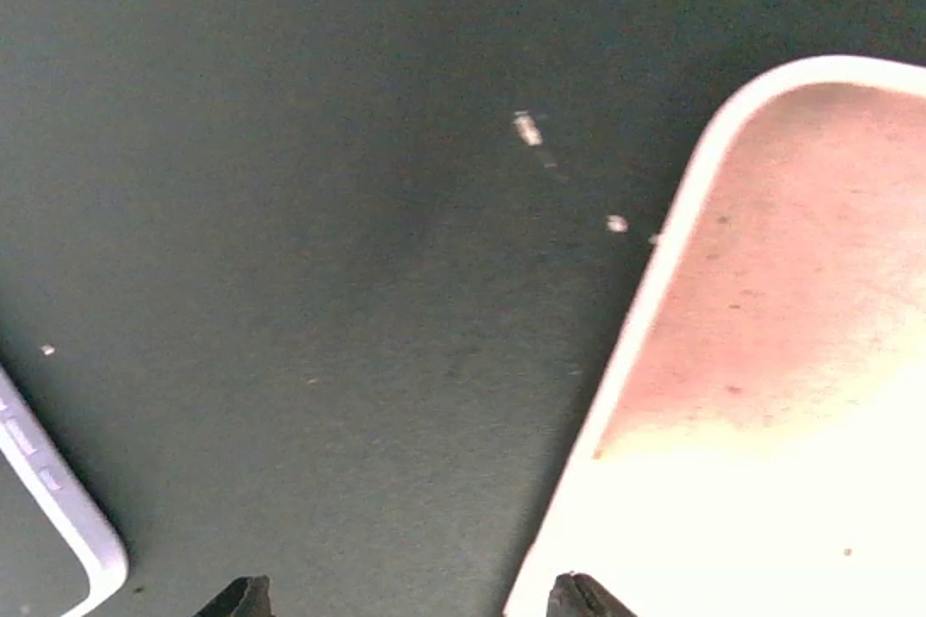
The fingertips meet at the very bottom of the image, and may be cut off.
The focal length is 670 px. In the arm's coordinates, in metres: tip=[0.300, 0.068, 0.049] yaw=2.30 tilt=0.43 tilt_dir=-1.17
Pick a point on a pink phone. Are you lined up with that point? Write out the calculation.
Pink phone: at (774, 412)
Where the gripper would land: (497, 484)
Gap right in the picture: about 0.045 m
Gap up in the picture: about 0.024 m
Picture right, in the arm's axes = (cos(yaw), sin(yaw)) = (cos(2.30), sin(2.30)) = (-0.666, 0.746)
Picture up, in the arm's axes = (-sin(yaw), cos(yaw)) = (-0.746, -0.666)
Move = gap right * picture right + gap up * picture up = 0.045 * (-0.666, 0.746) + 0.024 * (-0.746, -0.666) = (-0.048, 0.018) m
Goal = tip + move = (0.300, 0.068) + (-0.048, 0.018) = (0.252, 0.086) m
Length of the move = sqrt((-0.048)^2 + 0.018^2) = 0.051 m
Lined up (within 0.02 m)? 0.051 >= 0.02, so no
